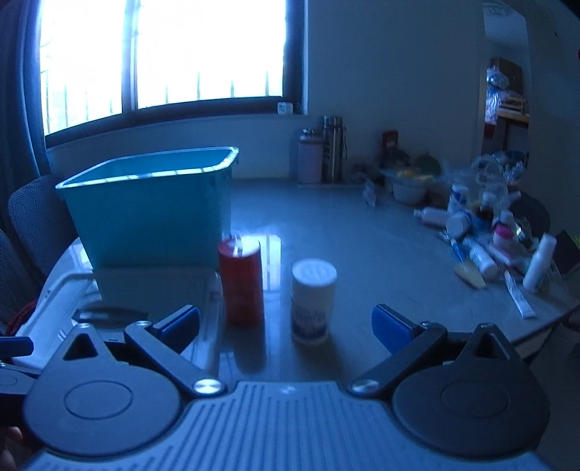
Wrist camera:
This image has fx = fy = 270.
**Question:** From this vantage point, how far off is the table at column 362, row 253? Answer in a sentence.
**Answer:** That's 49.2 centimetres.

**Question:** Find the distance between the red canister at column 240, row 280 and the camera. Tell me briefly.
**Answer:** 29.4 centimetres, roughly.

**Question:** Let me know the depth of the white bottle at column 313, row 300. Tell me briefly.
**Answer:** 26.9 centimetres.

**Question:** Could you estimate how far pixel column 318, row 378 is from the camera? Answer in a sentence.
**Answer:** Its depth is about 26.0 centimetres.

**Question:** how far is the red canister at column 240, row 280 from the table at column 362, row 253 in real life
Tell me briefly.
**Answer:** 27.8 centimetres or so.

